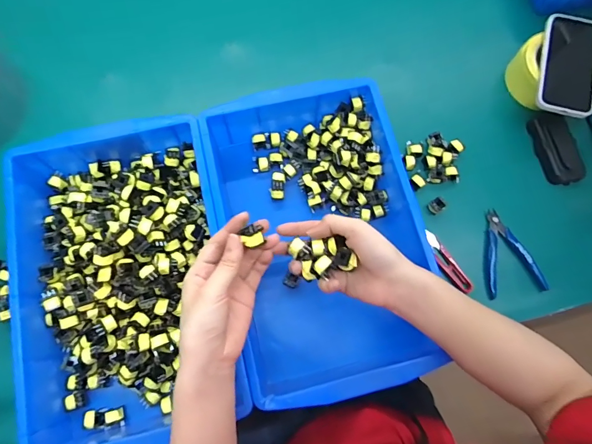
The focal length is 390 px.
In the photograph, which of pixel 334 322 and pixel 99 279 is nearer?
pixel 99 279

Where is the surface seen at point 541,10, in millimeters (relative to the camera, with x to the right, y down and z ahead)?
(380, -327, 597)

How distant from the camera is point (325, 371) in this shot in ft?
1.562

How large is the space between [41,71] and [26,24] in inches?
4.28

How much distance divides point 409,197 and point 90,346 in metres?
0.401

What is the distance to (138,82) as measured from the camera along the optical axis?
1117 millimetres

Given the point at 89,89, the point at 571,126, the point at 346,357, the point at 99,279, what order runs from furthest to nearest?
1. the point at 89,89
2. the point at 571,126
3. the point at 346,357
4. the point at 99,279

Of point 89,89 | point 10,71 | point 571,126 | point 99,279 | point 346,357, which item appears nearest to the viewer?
point 99,279

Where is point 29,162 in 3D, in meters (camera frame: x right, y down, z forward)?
(-0.329, -0.073, 0.477)

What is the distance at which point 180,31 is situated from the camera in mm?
1081

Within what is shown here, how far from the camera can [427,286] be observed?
1.196 feet

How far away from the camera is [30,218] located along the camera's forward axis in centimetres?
47.6

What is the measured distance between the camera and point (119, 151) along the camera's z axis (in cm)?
51.4

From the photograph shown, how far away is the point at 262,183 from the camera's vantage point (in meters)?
0.534

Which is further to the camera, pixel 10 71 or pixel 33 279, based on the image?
pixel 10 71

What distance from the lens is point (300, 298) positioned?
0.502m

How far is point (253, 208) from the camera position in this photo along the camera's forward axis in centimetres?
53.3

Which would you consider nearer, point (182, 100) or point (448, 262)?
point (448, 262)

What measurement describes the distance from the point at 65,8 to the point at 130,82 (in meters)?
0.222

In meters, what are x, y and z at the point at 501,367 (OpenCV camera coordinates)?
(0.202, 0.143, 0.379)

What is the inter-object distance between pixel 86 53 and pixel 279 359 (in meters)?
1.015

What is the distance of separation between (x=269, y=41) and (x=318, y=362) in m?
0.895

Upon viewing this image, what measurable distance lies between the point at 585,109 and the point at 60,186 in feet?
2.270
